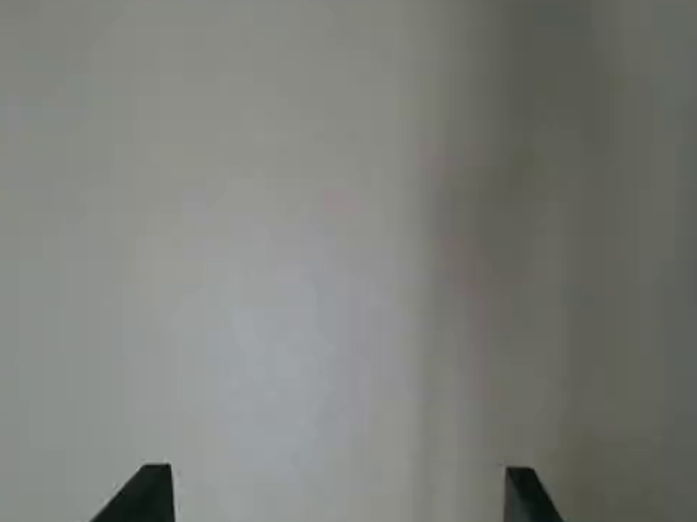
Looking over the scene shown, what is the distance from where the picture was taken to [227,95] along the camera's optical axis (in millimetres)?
577

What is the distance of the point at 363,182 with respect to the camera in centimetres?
57.6

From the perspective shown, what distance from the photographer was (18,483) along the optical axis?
627 millimetres

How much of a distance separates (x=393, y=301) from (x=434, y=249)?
68 mm

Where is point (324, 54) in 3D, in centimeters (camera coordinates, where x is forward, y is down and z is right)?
(56.8, -20.2, -2.3)

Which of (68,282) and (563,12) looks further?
(68,282)

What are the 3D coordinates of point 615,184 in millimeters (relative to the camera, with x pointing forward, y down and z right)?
(562, -76, 268)

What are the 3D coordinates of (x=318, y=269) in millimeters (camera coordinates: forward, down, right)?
(587, 10, -30)

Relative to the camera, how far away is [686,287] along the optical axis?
56.6 centimetres

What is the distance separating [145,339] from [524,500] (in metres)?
0.550

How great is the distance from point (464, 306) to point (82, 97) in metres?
0.439

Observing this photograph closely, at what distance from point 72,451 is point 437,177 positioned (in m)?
0.490

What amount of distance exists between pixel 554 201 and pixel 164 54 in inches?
16.26

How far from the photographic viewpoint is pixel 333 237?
0.583 m

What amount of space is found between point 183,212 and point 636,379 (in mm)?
502

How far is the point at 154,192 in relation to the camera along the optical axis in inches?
23.20

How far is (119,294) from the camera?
601 mm

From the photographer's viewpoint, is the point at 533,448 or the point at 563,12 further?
the point at 533,448

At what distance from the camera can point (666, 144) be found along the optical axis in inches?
21.86

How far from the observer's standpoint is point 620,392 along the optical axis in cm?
58.0
